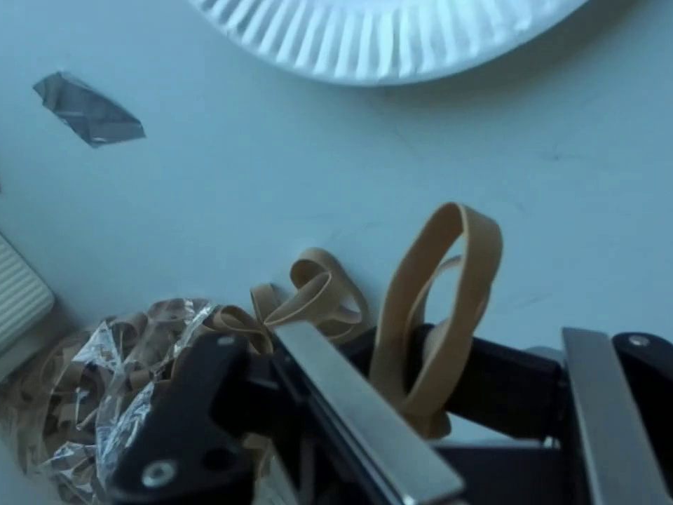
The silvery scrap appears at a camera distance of 0.31 m.
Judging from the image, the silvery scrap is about 0.06 m long.
